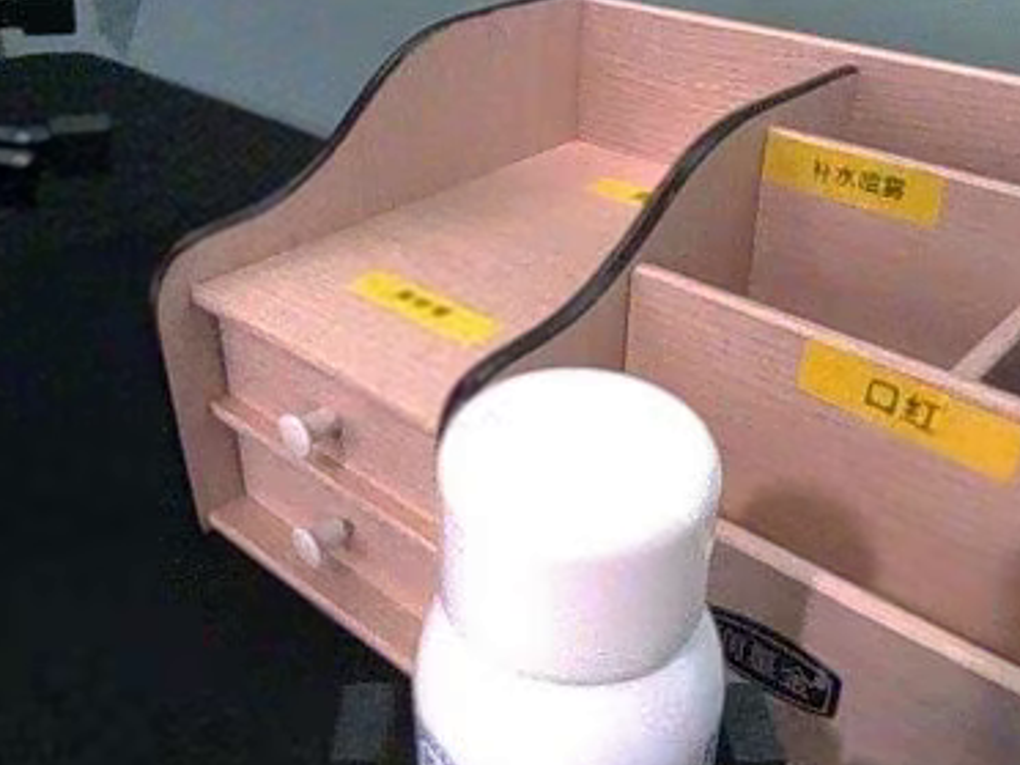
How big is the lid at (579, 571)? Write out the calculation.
Physical span: about 4.0 cm
Edges: (579, 371), (579, 681)
Apparent span = 681 - 371 = 310 px
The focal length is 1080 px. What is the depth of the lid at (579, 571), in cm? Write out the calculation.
Depth = focal length * physical span / apparent span = 1080 * 4.0 / 310 = 13.9 cm
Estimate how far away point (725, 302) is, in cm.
25.1
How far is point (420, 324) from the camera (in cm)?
28.7
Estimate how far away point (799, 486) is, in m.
0.256
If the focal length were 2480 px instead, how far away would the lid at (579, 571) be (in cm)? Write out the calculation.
Depth = focal length * physical span / apparent span = 2480 * 4.0 / 310 = 32.0 cm
